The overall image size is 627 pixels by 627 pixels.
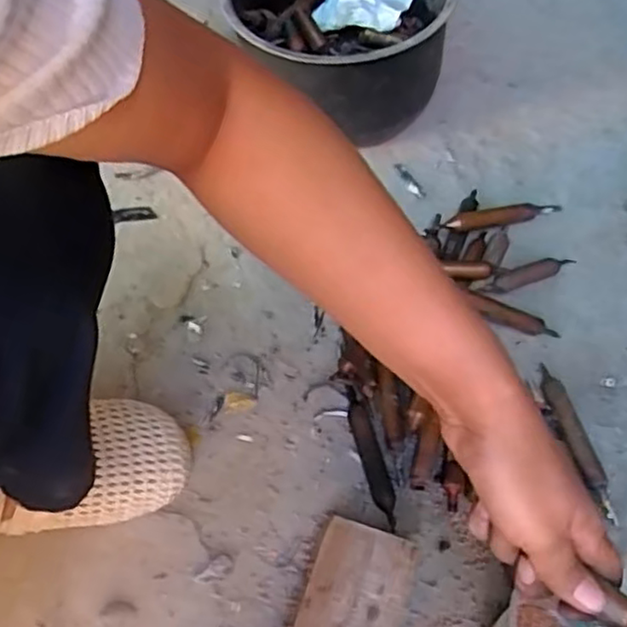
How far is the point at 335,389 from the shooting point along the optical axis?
610 mm

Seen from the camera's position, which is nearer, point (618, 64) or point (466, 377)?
point (466, 377)

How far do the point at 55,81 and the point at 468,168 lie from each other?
58.0 cm

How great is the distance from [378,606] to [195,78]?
14.84 inches

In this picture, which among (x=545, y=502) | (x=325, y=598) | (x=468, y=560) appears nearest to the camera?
(x=545, y=502)

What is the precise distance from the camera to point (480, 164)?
0.718 m

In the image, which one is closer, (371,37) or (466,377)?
(466,377)

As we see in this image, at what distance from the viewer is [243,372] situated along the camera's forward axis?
2.035 feet

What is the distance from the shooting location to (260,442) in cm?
59.0

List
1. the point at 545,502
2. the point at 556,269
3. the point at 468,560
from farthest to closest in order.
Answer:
1. the point at 556,269
2. the point at 468,560
3. the point at 545,502

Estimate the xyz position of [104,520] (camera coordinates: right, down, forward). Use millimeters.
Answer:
(-167, 166, 533)

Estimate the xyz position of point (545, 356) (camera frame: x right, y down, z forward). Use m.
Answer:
(0.218, 0.040, 0.624)

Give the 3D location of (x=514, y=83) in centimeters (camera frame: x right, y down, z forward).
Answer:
(23.3, -26.5, 77.0)

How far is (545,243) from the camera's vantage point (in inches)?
26.41

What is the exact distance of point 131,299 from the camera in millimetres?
661

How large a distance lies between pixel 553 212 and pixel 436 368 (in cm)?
42.4

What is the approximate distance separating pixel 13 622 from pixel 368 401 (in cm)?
33.4

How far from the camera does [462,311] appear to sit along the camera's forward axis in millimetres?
323

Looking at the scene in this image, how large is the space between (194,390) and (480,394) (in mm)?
350

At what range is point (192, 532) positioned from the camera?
1.806 ft

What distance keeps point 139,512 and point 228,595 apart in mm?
97

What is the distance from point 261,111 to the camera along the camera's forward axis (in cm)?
30.4

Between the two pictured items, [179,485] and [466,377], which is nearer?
[466,377]
